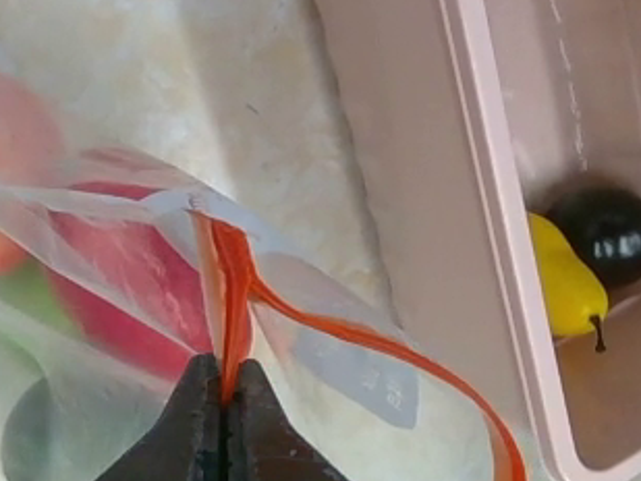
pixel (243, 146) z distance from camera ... 0.43 metres.
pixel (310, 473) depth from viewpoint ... 0.09 metres.
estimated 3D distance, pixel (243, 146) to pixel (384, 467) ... 0.22 metres.
